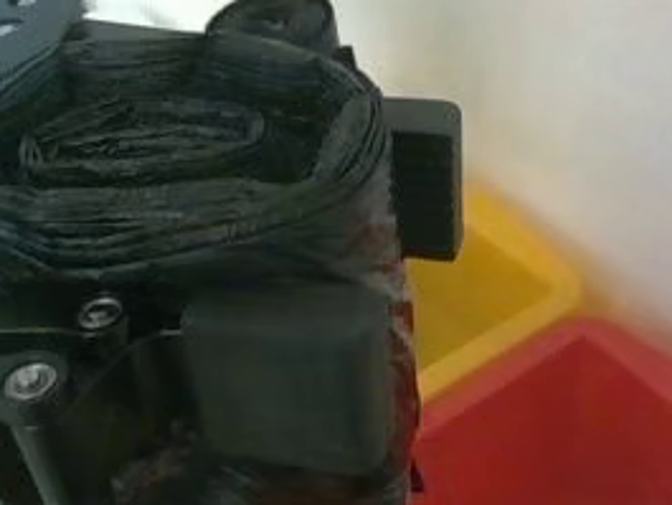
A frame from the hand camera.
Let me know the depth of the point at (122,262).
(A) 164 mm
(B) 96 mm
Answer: (B)
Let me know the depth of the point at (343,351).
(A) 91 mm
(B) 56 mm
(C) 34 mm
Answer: (A)
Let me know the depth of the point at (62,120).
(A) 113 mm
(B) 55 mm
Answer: (A)
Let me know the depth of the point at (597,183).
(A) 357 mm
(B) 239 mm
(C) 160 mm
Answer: (A)
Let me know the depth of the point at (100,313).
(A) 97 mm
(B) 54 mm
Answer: (A)
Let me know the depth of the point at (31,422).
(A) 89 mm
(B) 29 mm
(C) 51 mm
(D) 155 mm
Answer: (A)
